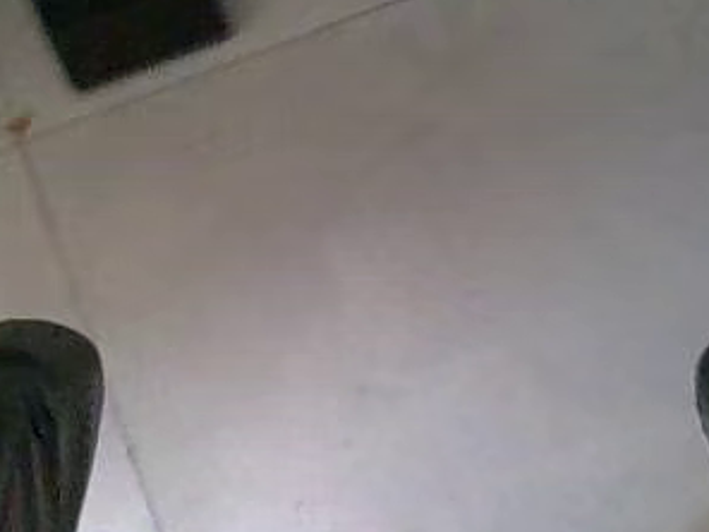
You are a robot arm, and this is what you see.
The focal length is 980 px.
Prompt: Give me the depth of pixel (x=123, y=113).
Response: 0.65 m

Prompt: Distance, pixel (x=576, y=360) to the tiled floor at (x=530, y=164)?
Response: 0.13 m

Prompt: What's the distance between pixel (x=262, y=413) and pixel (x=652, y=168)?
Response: 0.30 m

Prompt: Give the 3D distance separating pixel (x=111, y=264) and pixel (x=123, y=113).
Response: 0.10 m

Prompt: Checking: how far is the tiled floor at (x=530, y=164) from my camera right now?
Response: 0.65 m

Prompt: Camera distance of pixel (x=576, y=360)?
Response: 0.64 m

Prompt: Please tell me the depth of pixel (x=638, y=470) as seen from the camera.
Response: 0.63 m

